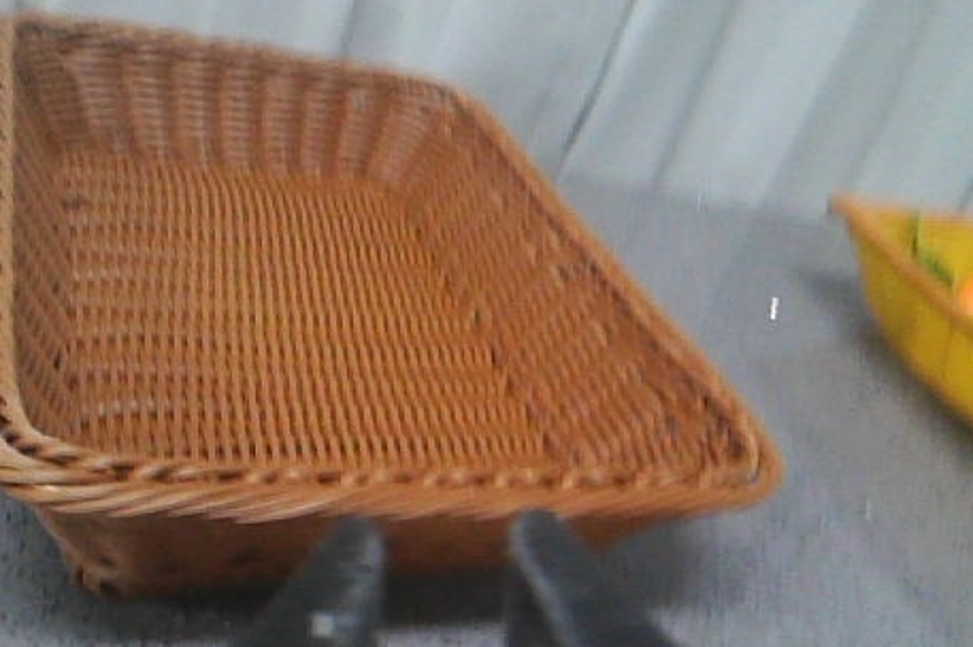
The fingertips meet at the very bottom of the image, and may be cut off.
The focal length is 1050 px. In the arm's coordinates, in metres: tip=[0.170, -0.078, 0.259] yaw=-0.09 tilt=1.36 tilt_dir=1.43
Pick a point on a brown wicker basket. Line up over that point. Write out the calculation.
Brown wicker basket: pixel (358, 299)
Spot straight below the gripper: below the image
Gap right in the image ≈ 0.010 m
Gap up in the image ≈ 0.316 m
Image right, in the arm's axes = (cos(yaw), sin(yaw)) = (cos(-0.09), sin(-0.09)) = (0.996, -0.090)
Image up, in the arm's axes = (-sin(yaw), cos(yaw)) = (0.090, 0.996)
Move = gap right × image right + gap up × image up = 0.010 × (0.996, -0.090) + 0.316 × (0.090, 0.996) = (0.038, 0.314) m
New position = tip + move = (0.170, -0.078) + (0.038, 0.314) = (0.208, 0.236) m
Distance to move = √(0.038² + 0.314²) = 0.316 m
Lined up before the move (within 0.02 m)? 0.316 ≥ 0.02, so no
